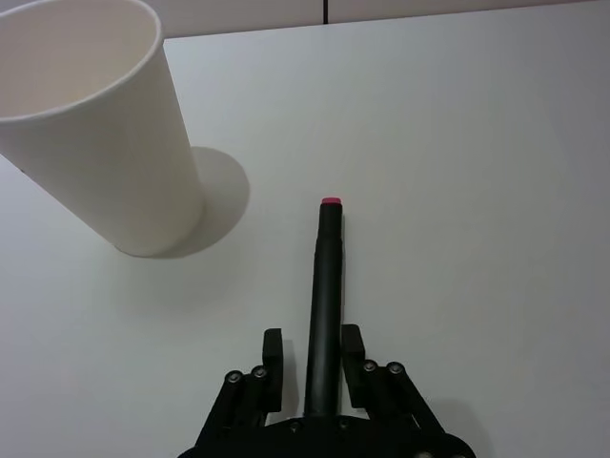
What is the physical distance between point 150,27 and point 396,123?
18.6cm

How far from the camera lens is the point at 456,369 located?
19.8cm

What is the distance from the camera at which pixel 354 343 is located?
16.8 centimetres

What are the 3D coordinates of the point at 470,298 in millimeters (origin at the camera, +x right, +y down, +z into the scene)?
(97, 40, 217)

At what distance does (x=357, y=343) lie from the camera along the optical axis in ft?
0.551

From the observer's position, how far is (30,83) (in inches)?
7.20

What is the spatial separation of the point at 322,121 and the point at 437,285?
0.151 meters

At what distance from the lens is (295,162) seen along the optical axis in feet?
0.893

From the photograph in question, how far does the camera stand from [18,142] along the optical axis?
0.143 meters

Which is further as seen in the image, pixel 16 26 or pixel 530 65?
pixel 530 65

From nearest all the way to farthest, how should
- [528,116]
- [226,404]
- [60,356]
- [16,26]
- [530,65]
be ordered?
1. [226,404]
2. [16,26]
3. [60,356]
4. [528,116]
5. [530,65]

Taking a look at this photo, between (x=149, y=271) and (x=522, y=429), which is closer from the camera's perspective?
(x=522, y=429)

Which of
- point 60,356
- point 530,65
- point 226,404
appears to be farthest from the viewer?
point 530,65

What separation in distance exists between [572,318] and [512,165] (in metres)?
0.110

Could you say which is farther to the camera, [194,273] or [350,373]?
[194,273]

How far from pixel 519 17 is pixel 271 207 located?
31.5 centimetres

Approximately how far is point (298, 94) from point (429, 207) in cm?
14.4

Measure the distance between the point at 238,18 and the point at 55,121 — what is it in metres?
0.277

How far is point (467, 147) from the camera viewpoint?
0.274 metres

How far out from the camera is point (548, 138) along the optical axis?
0.276 meters

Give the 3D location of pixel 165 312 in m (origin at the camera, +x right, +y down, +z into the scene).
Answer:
(-0.081, 0.049, 0.219)

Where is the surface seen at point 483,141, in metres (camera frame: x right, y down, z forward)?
(0.133, -0.065, 0.277)

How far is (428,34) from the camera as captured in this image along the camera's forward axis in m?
0.350
